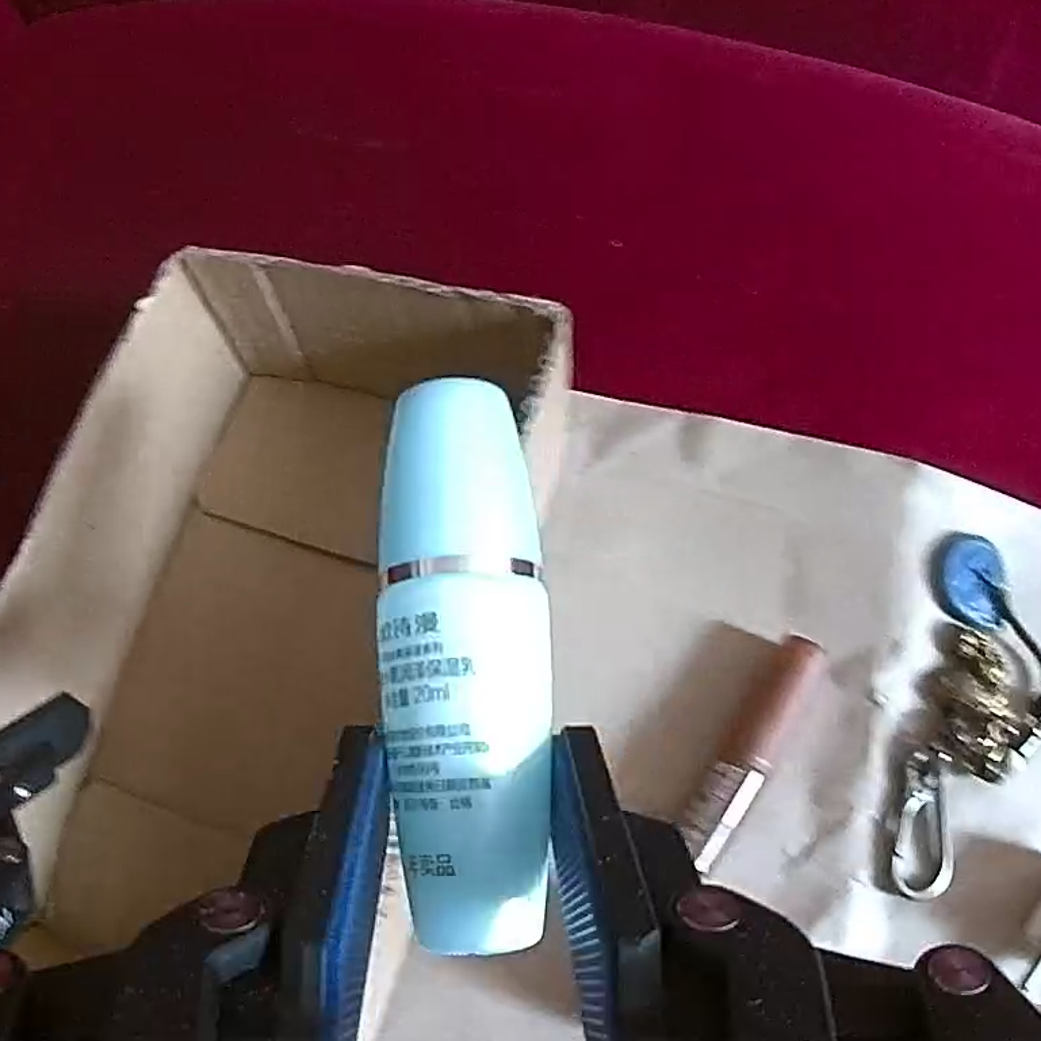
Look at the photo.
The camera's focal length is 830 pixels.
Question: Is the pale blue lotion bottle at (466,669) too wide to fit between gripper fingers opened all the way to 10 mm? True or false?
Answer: True.

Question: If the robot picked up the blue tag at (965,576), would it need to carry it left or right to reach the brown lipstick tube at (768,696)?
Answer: Left.

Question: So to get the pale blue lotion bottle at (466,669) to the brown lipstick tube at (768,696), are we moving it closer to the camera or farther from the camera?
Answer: Farther.

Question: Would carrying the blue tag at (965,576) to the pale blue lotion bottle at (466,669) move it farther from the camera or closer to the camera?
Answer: Closer.

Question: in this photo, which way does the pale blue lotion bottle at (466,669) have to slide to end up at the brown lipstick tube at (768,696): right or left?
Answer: Right.

